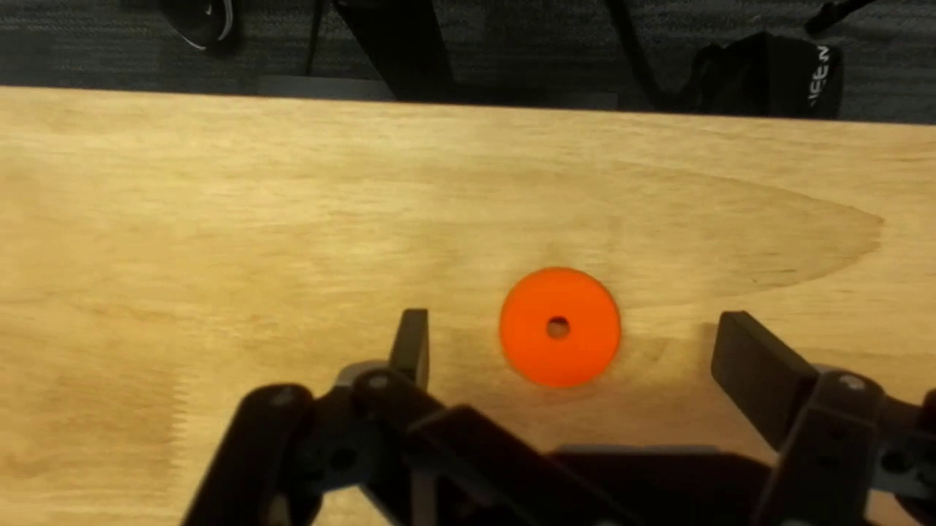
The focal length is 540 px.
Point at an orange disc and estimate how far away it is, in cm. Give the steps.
Pixel: (560, 320)
Opposite edges: (499, 327), (620, 327)
Span in pixels = 620 − 499 = 121 px
Actual span ≈ 3.7 cm
Distance = focal length × actual span / span in pixels = 540 × 3.7 / 121 = 16.5 cm
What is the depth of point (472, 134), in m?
0.176
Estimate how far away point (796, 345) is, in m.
0.170
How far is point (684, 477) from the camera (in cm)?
8.9
